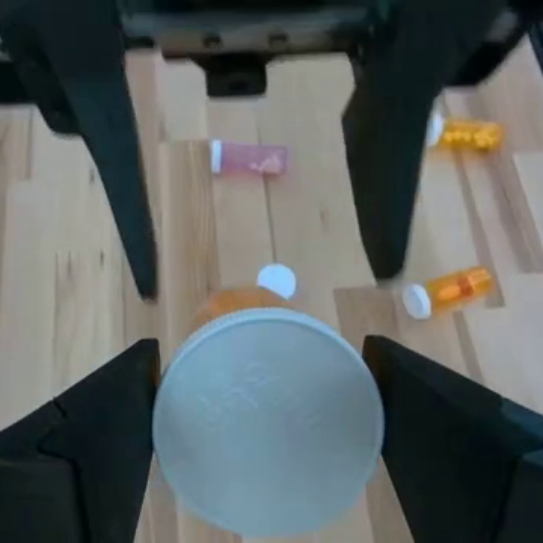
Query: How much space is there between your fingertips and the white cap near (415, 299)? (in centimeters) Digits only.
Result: 30.1
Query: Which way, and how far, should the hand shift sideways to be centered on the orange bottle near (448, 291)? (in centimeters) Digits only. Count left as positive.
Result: -16.9
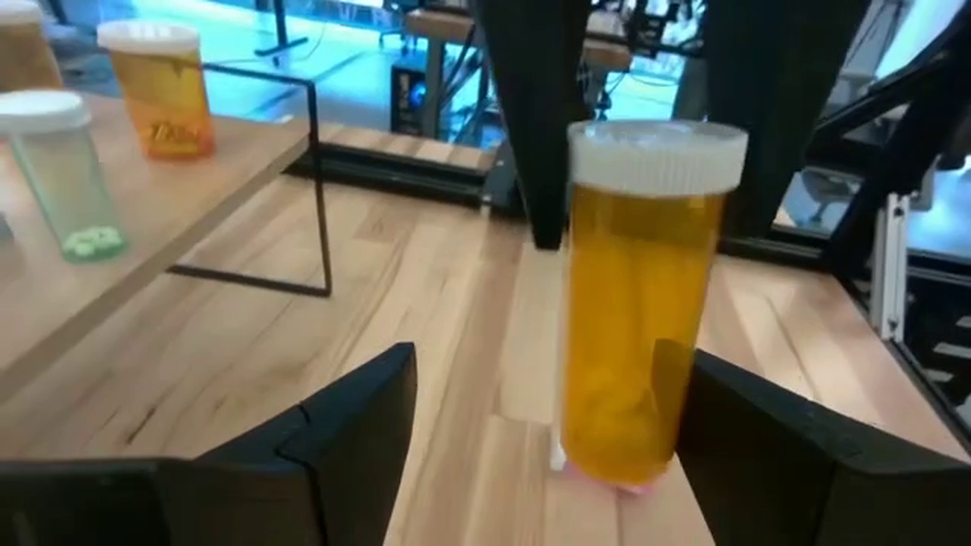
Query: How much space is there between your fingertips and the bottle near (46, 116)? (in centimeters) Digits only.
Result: 19.2
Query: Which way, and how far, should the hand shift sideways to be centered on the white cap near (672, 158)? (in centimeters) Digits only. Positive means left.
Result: -1.4
